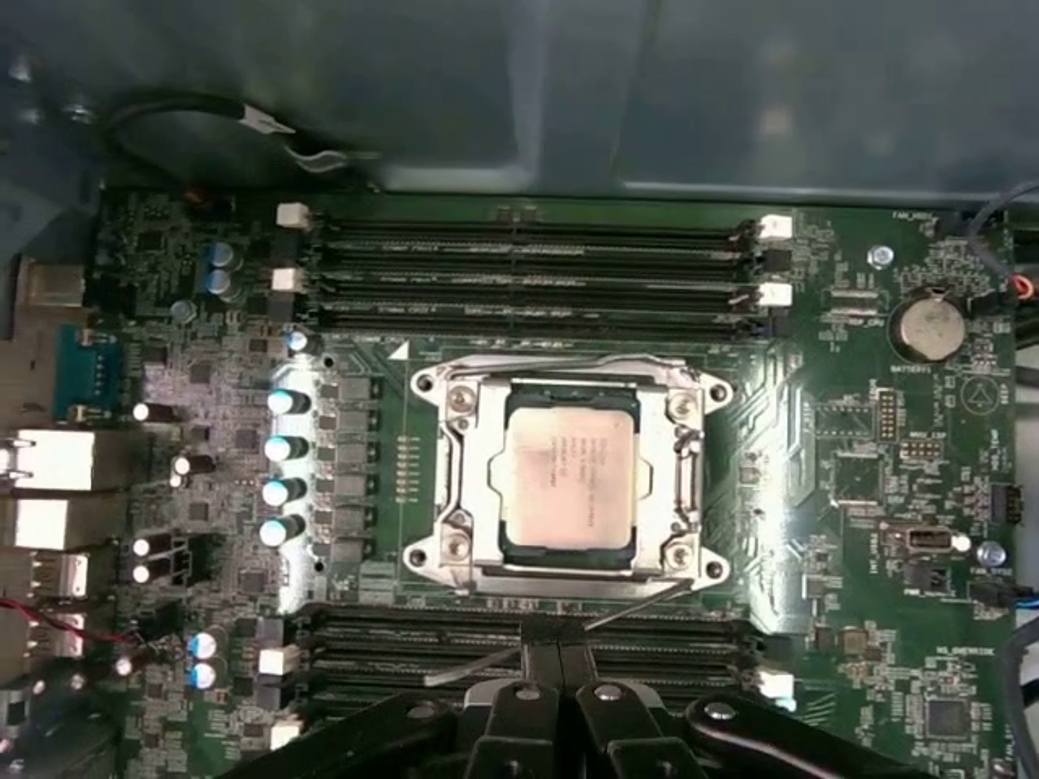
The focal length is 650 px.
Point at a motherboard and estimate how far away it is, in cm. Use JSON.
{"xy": [434, 421], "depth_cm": 20.8}
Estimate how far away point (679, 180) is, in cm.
20.0
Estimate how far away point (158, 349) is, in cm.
21.0
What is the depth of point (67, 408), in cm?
20.2
